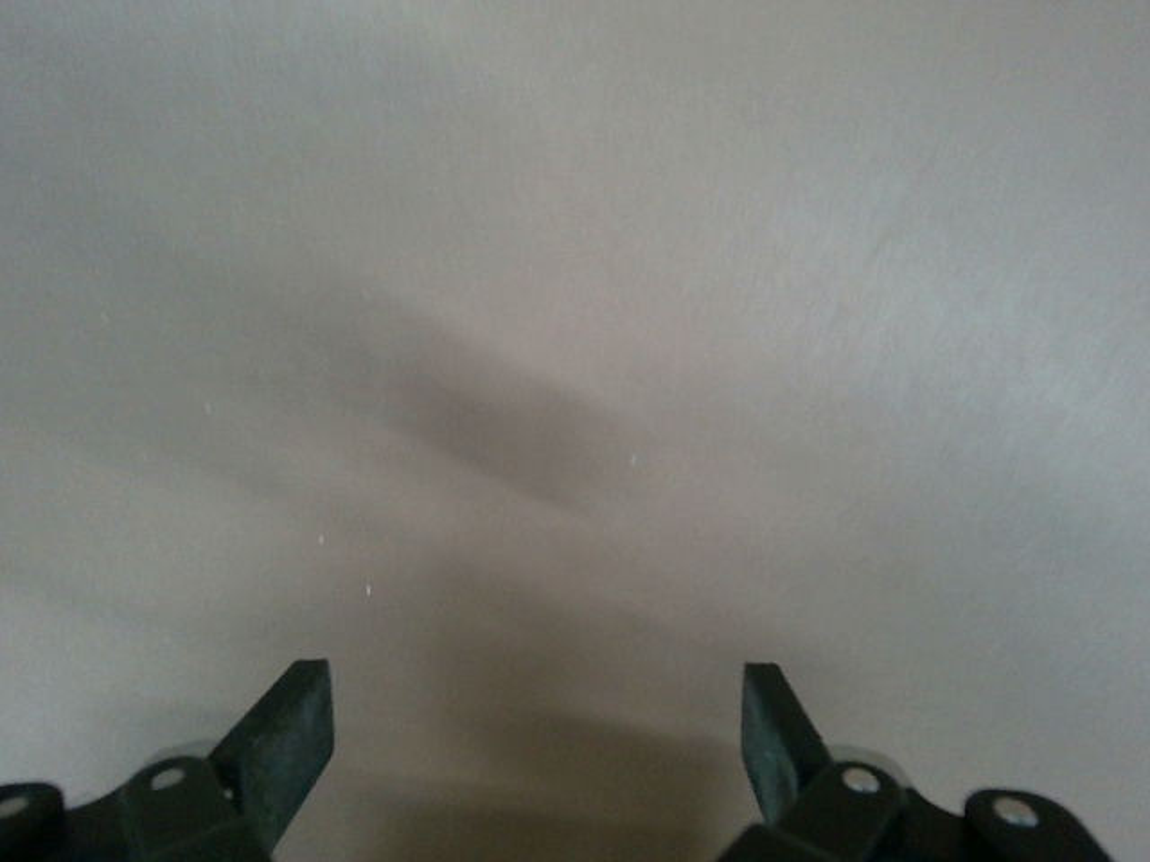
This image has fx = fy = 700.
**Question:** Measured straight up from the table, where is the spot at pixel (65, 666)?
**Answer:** It's 0.0 centimeters up.

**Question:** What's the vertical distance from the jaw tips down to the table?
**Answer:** I'd estimate 8.9 centimeters.

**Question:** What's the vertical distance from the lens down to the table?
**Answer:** The camera is at 22.4 centimeters.

